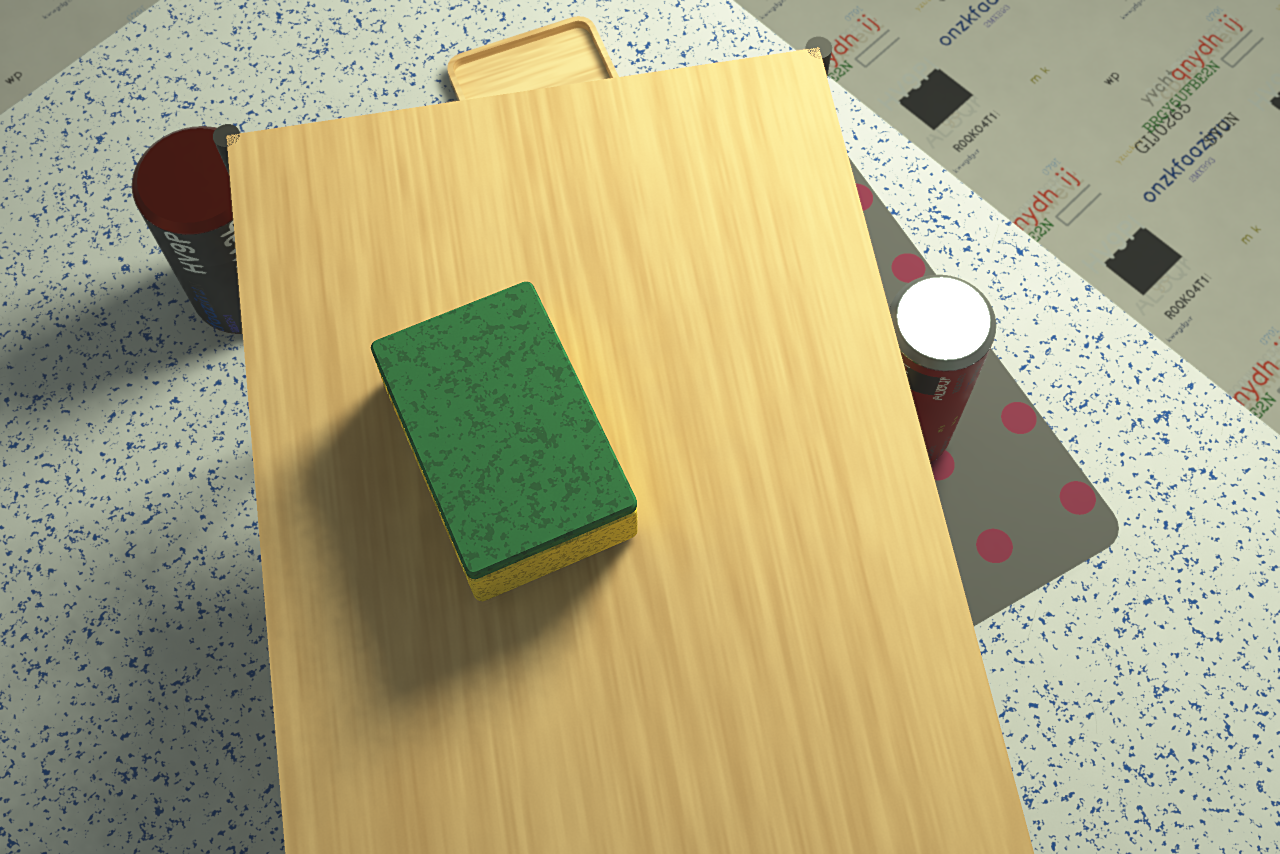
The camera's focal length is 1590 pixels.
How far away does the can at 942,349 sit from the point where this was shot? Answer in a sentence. By my estimate, the can at 942,349 is 77.0 centimetres from the camera.
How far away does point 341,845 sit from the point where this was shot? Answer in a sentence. By my estimate, point 341,845 is 53.6 centimetres from the camera.
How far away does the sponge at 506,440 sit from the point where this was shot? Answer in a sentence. By my estimate, the sponge at 506,440 is 56.0 centimetres from the camera.
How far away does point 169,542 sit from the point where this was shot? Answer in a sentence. By my estimate, point 169,542 is 87.6 centimetres from the camera.
